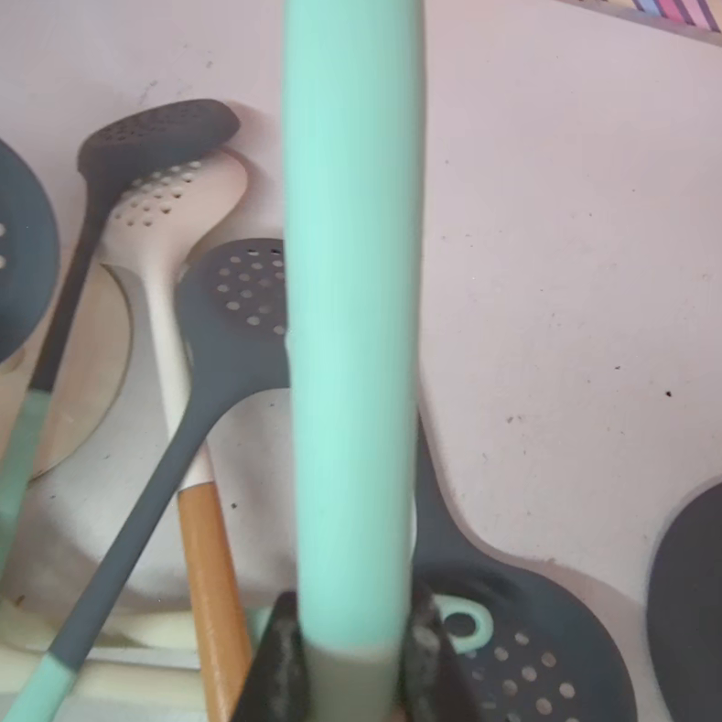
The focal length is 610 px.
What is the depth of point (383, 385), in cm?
6.9
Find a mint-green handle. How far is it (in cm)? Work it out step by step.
Location: (355, 41)
Opposite edges: (287, 284), (419, 286)
Size in the image = sqrt((419 - 287)^2 + (286 - 284)^2) = 132 px
Real size: about 1.4 cm
Distance = focal length * real size / size in the image = 610 * 1.4 / 132 = 6.5 cm
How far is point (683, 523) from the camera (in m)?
0.29
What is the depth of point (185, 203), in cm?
34.4
